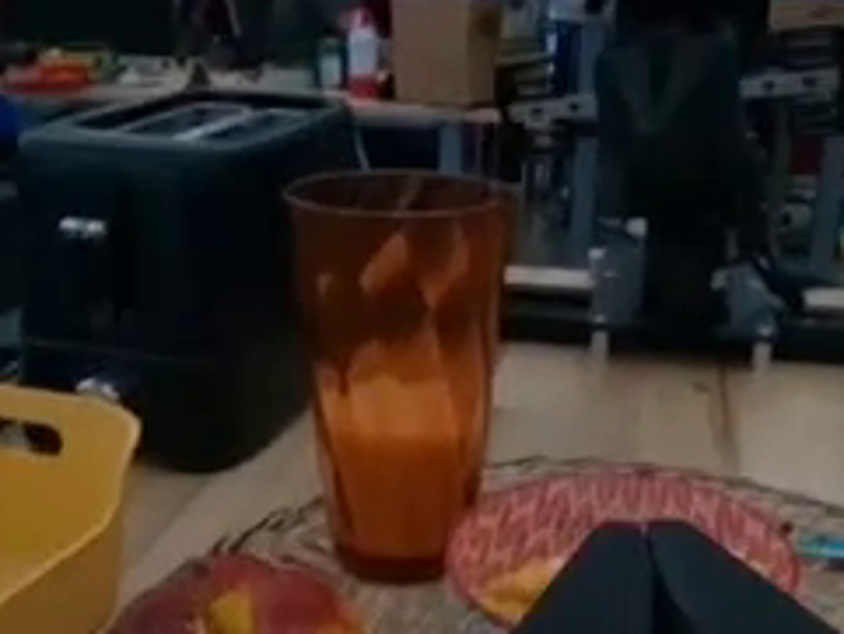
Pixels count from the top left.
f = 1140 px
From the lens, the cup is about 16in away.
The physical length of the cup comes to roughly 7in.
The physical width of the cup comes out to 3in.
